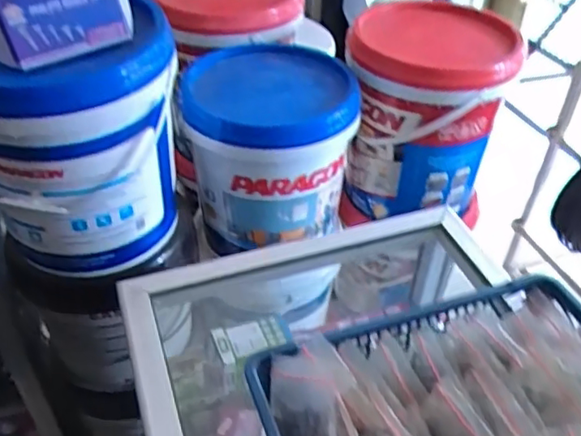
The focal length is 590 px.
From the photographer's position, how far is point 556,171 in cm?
179.3

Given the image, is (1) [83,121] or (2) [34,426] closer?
(1) [83,121]

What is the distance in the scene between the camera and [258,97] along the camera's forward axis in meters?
1.007

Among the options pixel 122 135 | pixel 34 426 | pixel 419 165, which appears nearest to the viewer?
pixel 122 135

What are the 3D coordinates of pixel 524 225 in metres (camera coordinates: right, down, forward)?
(0.750, 0.023, 1.887)

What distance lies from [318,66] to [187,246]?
38.2cm

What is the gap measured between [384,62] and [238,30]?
27.9 cm

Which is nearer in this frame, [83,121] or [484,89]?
[83,121]

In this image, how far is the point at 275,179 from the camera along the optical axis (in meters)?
0.925

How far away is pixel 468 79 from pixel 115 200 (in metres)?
0.599

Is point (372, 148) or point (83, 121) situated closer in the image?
point (83, 121)

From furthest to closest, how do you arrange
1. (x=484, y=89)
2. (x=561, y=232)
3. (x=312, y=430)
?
(x=561, y=232) > (x=484, y=89) > (x=312, y=430)

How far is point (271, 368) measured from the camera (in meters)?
0.436

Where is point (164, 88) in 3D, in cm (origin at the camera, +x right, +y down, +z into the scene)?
(-15.7, -16.2, 73.8)

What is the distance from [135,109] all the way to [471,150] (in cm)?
65.8

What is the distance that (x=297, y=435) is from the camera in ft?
1.331

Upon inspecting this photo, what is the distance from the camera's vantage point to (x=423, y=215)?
69.1 cm

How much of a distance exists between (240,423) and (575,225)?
1097 millimetres

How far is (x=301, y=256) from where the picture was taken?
0.643 metres

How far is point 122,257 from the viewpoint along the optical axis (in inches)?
34.73

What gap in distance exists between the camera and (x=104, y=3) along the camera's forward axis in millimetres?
729

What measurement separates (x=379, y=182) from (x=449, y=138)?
6.39 inches

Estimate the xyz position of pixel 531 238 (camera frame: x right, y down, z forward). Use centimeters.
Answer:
(78.3, 6.6, 191.6)
